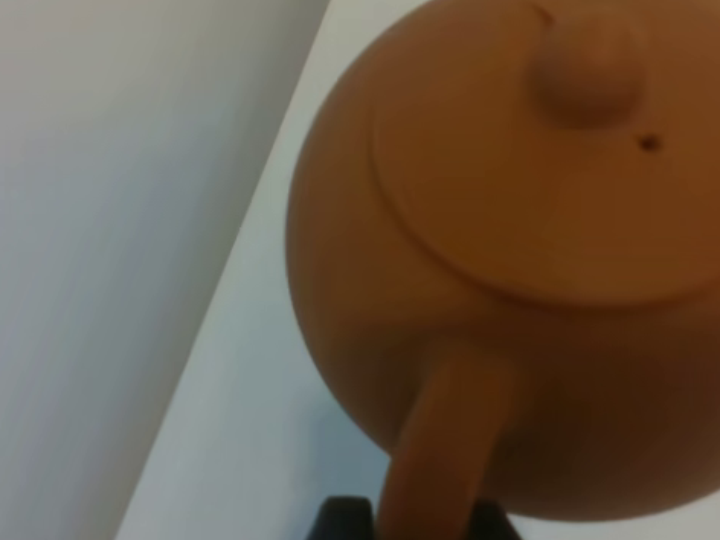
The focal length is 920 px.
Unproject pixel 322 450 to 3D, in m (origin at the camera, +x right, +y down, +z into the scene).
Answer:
(-0.011, 0.055, 0.282)

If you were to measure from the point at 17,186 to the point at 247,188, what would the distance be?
8.9 cm

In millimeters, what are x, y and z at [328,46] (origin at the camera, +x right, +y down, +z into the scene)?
(-11, -82, 347)

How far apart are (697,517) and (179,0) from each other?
25.3 cm

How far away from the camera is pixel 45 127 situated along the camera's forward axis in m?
0.324

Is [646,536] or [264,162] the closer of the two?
[646,536]

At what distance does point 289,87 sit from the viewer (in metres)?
0.385

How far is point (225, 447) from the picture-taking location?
0.982 ft

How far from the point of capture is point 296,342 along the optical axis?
0.302m

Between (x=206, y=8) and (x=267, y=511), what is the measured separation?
0.627 ft

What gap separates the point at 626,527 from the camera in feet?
0.764

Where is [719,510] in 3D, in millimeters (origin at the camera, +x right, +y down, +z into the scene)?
(88, 59, 224)

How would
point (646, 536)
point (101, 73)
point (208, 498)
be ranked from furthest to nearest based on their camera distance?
1. point (101, 73)
2. point (208, 498)
3. point (646, 536)

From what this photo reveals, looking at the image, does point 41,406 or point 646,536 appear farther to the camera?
point 41,406

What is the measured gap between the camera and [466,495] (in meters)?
0.098

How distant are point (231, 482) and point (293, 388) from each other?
3.6cm

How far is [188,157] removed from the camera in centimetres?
36.1

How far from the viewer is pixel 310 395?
291 mm

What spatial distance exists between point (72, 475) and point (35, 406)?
1.17 inches

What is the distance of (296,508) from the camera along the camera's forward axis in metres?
0.278

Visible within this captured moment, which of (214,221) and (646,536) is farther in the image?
(214,221)

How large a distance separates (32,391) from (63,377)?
0.038ft

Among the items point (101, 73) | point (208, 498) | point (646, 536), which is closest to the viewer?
point (646, 536)
